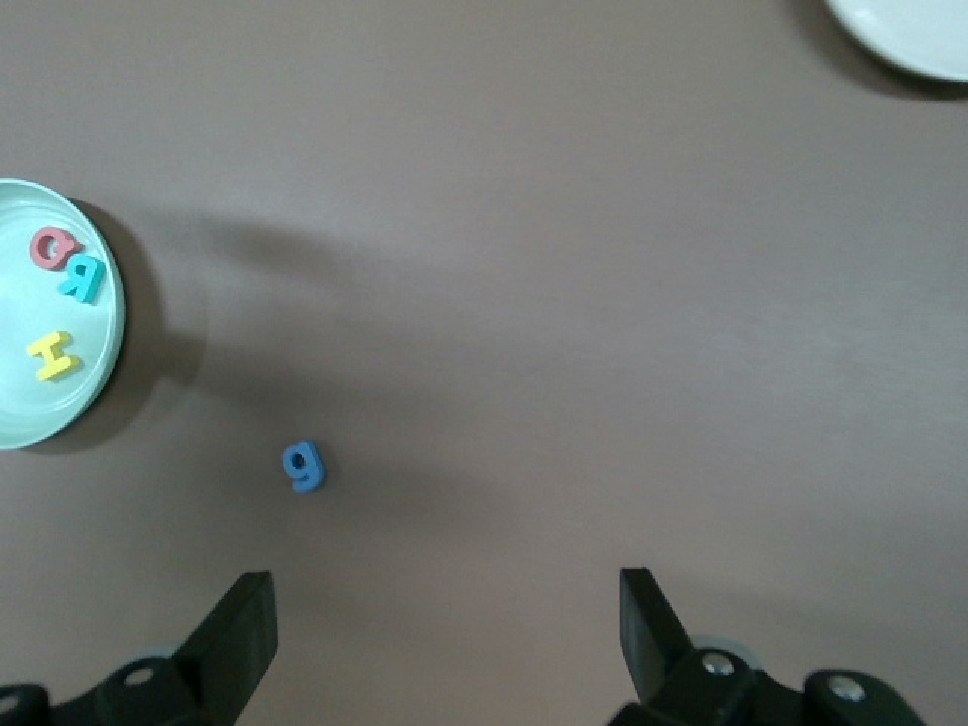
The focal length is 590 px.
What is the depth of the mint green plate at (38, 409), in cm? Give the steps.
Real size ≈ 16.4 cm
Edges: (62, 197), (62, 427)
Size in the image = 427 - 197 = 230 px
Depth = focal length × real size / size in the image = 590 × 16.4 / 230 = 42.1 cm
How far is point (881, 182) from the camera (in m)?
0.35
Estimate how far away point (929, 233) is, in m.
0.35
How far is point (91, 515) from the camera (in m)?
0.44
